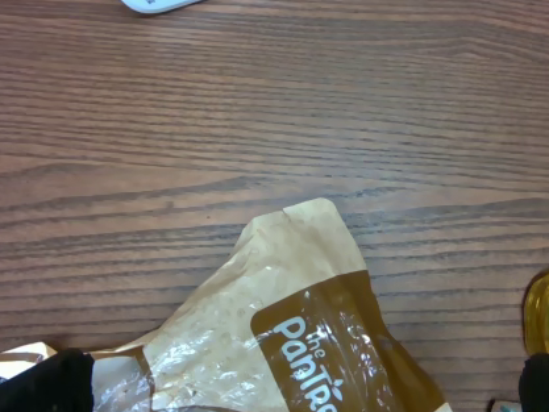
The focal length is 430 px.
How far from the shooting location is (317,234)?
20.2 cm

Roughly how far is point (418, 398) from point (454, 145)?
13.5 cm

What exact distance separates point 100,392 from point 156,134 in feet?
0.432

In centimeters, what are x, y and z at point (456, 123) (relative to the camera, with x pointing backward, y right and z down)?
(-23.2, 10.2, -4.7)

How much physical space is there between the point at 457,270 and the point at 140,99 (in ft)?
0.649

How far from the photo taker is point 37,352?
20.9cm

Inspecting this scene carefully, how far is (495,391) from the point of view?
0.210 m

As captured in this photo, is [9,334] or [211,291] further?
[9,334]

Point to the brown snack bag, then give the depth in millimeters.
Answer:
(310, 337), 177 millimeters

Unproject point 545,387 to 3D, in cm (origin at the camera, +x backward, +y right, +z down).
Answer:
(-8.1, 5.5, 3.7)

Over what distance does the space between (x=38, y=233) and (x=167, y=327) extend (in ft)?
0.336

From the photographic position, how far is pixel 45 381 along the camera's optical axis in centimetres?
7.9

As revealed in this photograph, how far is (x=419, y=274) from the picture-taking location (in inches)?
8.72

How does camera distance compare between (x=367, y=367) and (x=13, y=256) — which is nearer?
(x=367, y=367)

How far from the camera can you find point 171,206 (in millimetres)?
237

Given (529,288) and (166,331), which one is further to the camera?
(529,288)

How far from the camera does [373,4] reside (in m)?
0.245

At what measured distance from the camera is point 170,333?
0.185 meters
